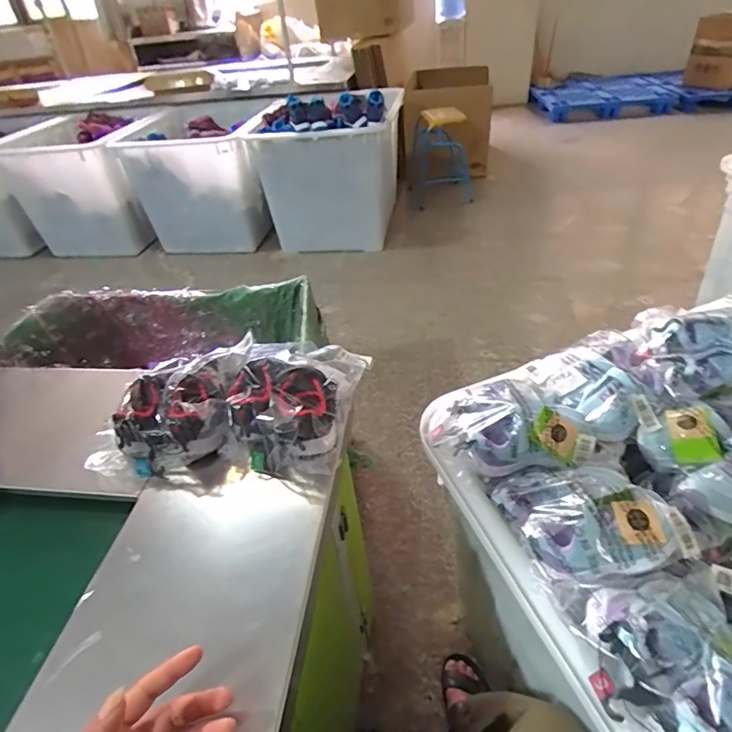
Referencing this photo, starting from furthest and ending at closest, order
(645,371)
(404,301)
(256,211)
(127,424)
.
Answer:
(256,211)
(404,301)
(645,371)
(127,424)

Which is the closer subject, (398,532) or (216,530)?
(216,530)

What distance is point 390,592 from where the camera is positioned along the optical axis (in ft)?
3.803

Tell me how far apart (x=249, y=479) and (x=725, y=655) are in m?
0.511

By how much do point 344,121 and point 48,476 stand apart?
87.07 inches

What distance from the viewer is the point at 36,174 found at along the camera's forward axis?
2149 mm

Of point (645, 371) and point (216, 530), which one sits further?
point (645, 371)

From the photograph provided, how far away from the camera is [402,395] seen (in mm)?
1731

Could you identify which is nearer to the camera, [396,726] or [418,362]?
[396,726]

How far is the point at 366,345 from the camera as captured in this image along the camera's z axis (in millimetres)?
2011

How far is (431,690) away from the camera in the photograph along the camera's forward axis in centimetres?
102.5

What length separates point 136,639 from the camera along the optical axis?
471mm

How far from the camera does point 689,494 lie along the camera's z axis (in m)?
0.570

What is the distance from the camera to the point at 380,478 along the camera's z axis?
143.1 centimetres

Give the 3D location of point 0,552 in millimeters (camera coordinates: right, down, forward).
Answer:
(-458, 234, 594)

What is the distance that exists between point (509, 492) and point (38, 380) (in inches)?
31.11

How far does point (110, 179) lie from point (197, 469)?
2.342m

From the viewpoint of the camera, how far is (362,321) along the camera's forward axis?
2.098 meters

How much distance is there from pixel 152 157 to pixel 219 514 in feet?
7.463

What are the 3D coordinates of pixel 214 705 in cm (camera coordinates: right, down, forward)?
(-12.4, 27.9, 38.8)

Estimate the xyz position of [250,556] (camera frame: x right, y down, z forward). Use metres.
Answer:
(-0.128, 0.212, 0.528)

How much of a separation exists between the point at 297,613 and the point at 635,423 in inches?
20.12

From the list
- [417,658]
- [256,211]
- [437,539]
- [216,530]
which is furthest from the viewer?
[256,211]
